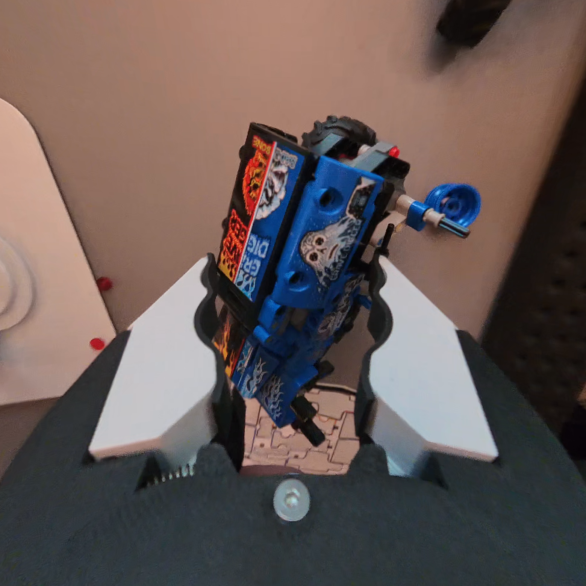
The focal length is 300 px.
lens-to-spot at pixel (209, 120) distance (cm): 20
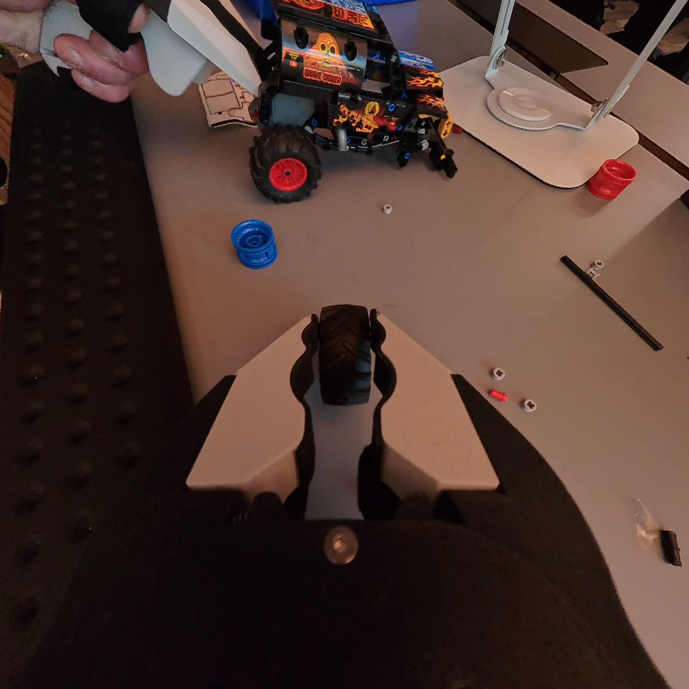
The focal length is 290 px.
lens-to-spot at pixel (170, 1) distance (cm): 16
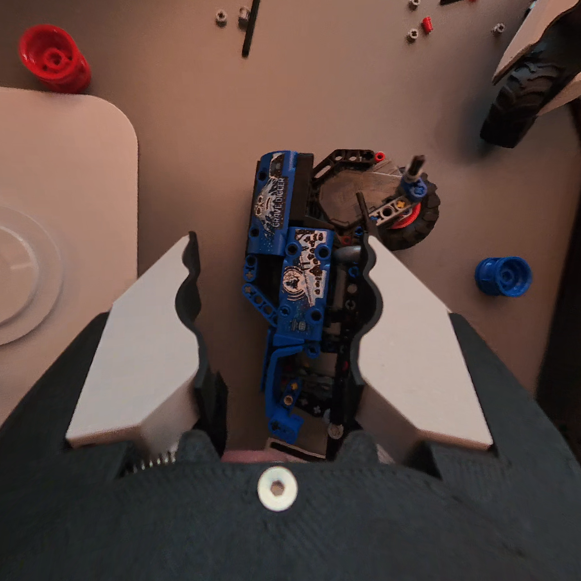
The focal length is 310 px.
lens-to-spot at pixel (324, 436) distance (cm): 24
